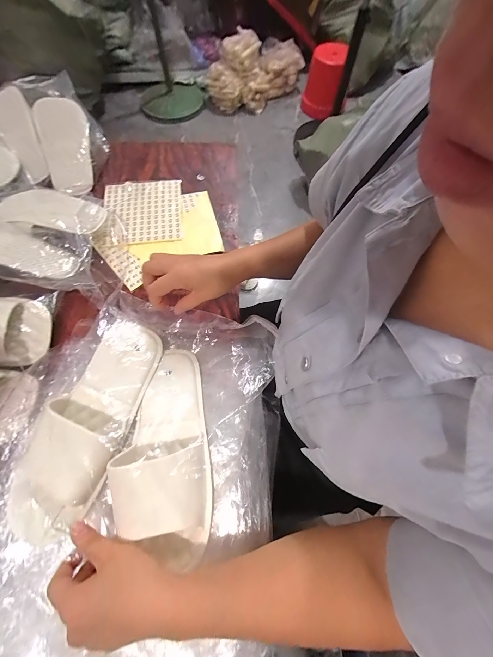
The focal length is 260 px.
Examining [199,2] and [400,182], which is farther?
[199,2]

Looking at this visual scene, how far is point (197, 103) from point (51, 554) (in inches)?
94.28

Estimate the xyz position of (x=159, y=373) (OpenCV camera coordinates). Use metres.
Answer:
(-0.127, 0.066, 0.386)

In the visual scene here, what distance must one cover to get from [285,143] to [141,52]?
110.8cm

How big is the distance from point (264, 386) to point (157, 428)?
0.508ft

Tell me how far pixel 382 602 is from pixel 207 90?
8.127ft

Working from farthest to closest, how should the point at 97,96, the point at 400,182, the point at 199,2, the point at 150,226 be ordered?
the point at 199,2 → the point at 97,96 → the point at 150,226 → the point at 400,182

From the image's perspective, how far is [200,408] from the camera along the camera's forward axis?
373 millimetres

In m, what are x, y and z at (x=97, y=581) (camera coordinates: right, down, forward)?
(-0.141, 0.240, 0.250)

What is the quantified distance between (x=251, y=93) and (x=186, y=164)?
1.701 metres

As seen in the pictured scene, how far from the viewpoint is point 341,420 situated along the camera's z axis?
0.736 ft

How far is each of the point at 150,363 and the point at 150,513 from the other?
17.9 centimetres

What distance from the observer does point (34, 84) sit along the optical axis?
0.612 m

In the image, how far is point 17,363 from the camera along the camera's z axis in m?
0.403

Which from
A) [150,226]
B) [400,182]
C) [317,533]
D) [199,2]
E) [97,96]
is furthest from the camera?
[199,2]

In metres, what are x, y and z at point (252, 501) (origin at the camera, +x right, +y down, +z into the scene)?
(0.007, 0.221, 0.337)

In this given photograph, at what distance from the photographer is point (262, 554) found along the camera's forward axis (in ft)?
0.925

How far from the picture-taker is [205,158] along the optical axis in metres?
0.614

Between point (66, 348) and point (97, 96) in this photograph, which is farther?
point (97, 96)

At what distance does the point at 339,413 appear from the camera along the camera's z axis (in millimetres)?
228

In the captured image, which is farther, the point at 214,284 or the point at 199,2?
the point at 199,2

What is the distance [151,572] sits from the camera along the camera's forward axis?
0.853ft

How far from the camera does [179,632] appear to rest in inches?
9.39
